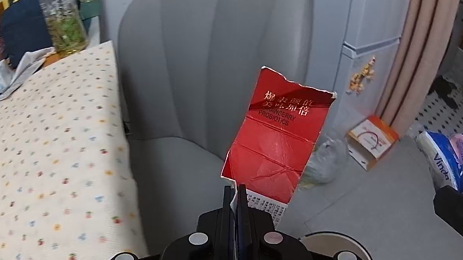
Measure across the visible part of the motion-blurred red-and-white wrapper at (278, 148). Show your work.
Actual size: about 4.6 cm
Opposite edges: (237, 133), (307, 160)
Size in pixels = sqrt((307 - 237)^2 + (160 - 133)^2) = 75 px
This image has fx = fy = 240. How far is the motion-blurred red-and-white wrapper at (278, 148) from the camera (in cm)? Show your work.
Depth = focal length * actual size / size in pixels = 240 * 4.6 / 75 = 14.7 cm
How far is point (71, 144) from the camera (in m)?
0.239
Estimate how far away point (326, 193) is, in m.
0.978
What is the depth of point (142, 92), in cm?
57.3
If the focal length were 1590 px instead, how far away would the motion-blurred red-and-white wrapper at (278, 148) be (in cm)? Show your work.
Depth = focal length * actual size / size in pixels = 1590 * 4.6 / 75 = 97.5 cm
